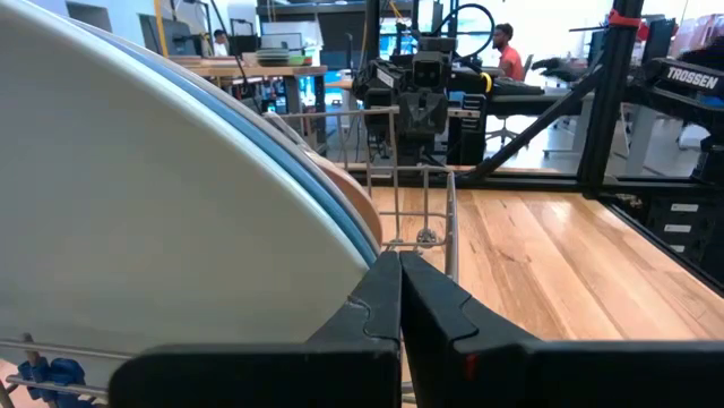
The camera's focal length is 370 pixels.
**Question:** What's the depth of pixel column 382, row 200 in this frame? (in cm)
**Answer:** 67.0

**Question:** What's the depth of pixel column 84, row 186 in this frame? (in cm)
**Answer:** 12.2

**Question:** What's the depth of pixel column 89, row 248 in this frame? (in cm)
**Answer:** 13.5

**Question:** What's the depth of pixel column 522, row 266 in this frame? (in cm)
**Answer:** 45.7

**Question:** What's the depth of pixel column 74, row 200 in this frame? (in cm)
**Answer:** 12.6

